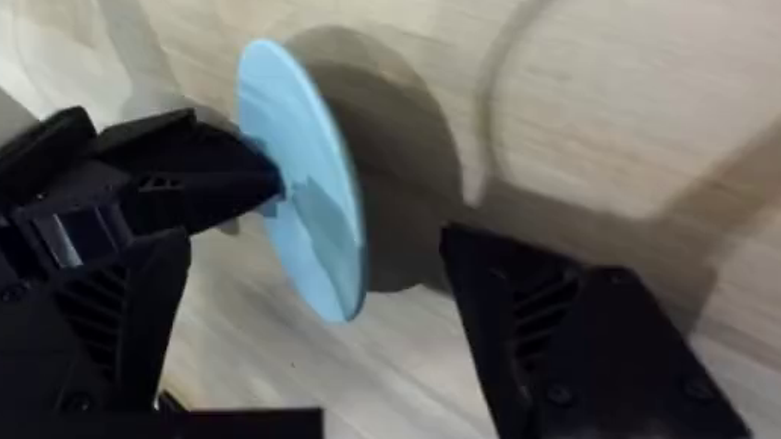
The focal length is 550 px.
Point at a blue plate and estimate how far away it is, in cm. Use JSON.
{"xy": [306, 197], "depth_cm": 21.7}
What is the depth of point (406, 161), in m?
0.21
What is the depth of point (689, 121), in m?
0.14
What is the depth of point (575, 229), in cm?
17.2
